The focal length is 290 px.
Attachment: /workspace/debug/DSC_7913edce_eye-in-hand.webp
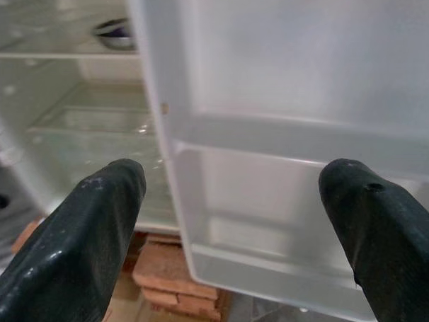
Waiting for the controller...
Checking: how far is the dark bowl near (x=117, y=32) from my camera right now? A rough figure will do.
The distance from the camera to the dark bowl near (x=117, y=32) comes out to 52cm.
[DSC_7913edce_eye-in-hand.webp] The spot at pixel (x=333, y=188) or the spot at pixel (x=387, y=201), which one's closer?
In the comparison between the spot at pixel (x=387, y=201) and the spot at pixel (x=333, y=188), the closer to the camera is the spot at pixel (x=387, y=201).
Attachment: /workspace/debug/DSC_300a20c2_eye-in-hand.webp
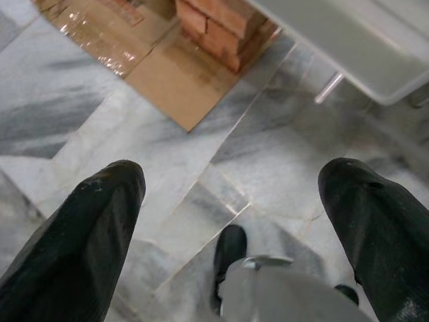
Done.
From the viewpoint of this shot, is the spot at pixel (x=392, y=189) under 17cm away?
Yes.
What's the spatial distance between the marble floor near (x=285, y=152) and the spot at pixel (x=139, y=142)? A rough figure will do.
The straight-line distance between the marble floor near (x=285, y=152) and the spot at pixel (x=139, y=142) is 36cm.
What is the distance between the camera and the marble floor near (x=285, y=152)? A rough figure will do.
The camera sees the marble floor near (x=285, y=152) at a depth of 70cm.
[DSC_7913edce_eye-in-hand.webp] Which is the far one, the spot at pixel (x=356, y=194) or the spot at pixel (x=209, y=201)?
Between the spot at pixel (x=356, y=194) and the spot at pixel (x=209, y=201), the object deeper in the scene is the spot at pixel (x=209, y=201).
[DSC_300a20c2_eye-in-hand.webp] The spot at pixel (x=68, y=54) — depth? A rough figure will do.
Measured from the camera, the spot at pixel (x=68, y=54) is 76cm away.
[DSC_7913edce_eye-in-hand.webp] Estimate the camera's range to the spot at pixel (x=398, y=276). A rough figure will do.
The spot at pixel (x=398, y=276) sits 6cm from the camera.
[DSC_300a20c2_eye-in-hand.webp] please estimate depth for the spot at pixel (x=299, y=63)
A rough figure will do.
The spot at pixel (x=299, y=63) appears at a camera distance of 76cm.
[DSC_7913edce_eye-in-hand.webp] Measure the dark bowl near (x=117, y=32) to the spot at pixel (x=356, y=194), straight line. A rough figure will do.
In the real scene, the dark bowl near (x=117, y=32) and the spot at pixel (x=356, y=194) are separated by 55cm, point to point.
